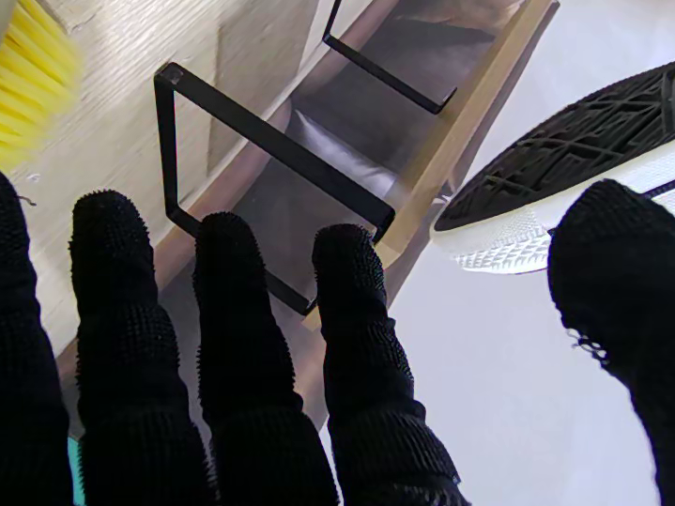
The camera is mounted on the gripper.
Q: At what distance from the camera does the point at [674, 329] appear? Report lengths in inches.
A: 2.8 in.
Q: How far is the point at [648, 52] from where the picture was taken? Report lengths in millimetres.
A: I'd estimate 748 mm.
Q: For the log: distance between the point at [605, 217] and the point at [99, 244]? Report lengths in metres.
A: About 0.081 m apart.
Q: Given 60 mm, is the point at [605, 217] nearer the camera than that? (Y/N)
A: N.
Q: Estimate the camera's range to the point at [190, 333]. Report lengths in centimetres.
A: The depth is 45.9 cm.
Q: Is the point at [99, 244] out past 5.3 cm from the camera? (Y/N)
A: Y.
